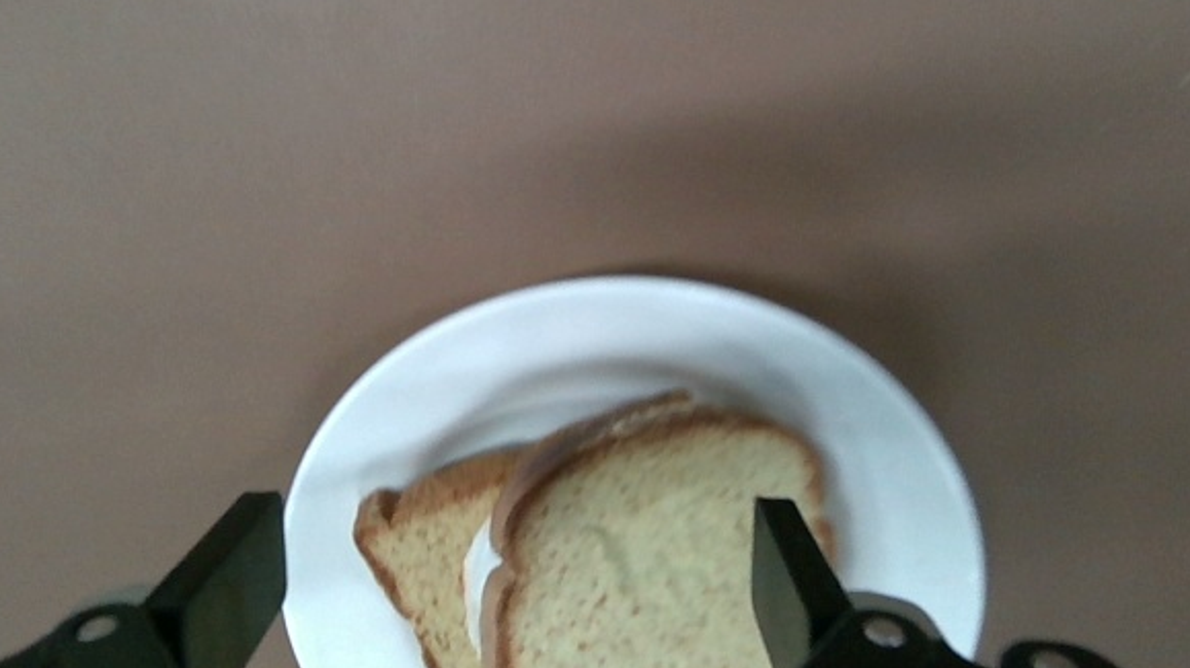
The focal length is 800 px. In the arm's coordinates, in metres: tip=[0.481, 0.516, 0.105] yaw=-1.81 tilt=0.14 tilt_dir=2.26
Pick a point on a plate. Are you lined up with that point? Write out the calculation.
Plate: pixel (640, 348)
Where the gripper would land: (563, 356)
Offset right in the picture ≈ 0.024 m
Offset up in the picture ≈ 0.004 m
Picture right, in the arm's axes = (cos(yaw), sin(yaw)) = (cos(-1.81), sin(-1.81)) = (-0.237, -0.972)
Picture up, in the arm's axes = (-sin(yaw), cos(yaw)) = (0.972, -0.237)
Move = offset right · picture right + offset up · picture up = 0.024 · (-0.237, -0.972) + 0.004 · (0.972, -0.237) = (-0.002, -0.024) m
New position = tip + move = (0.481, 0.516) + (-0.002, -0.024) = (0.479, 0.492) m
Distance to move = √((-0.002)² + (-0.024)²) = 0.024 m
Lined up (within 0.02 m)? 0.024 ≥ 0.02, so no
